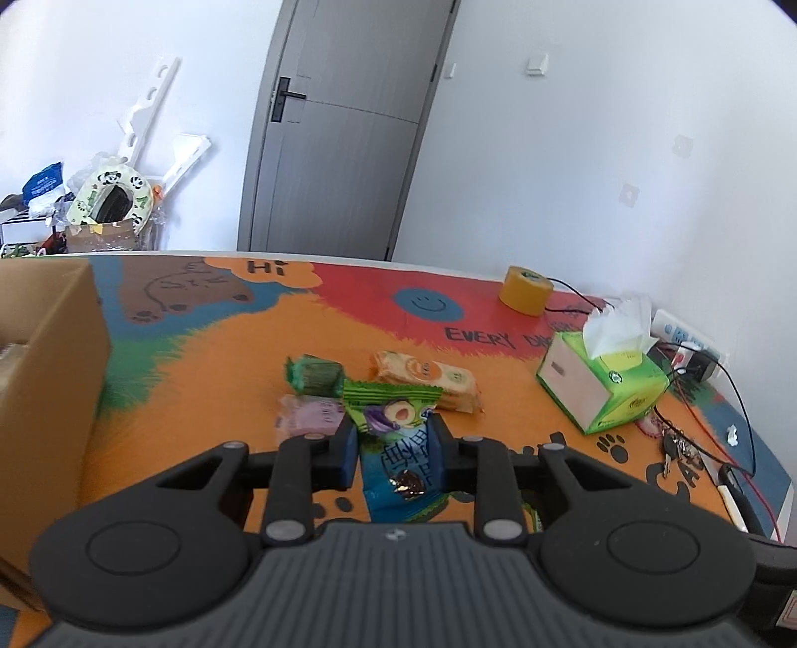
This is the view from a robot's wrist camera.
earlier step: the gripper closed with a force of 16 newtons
**What's the z-distance of the yellow tape roll located at <526, 296> from the camera?**
~526mm

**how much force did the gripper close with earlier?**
it closed with a force of 16 newtons.

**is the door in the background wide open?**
no, it's shut

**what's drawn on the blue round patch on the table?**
it has a simple smiley face on it.

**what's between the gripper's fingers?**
a blue and green snack packet

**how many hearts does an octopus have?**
an octopus has three hearts.

**How big is the green wrapped candy located at <314, 374> along its longest side?**
~43mm

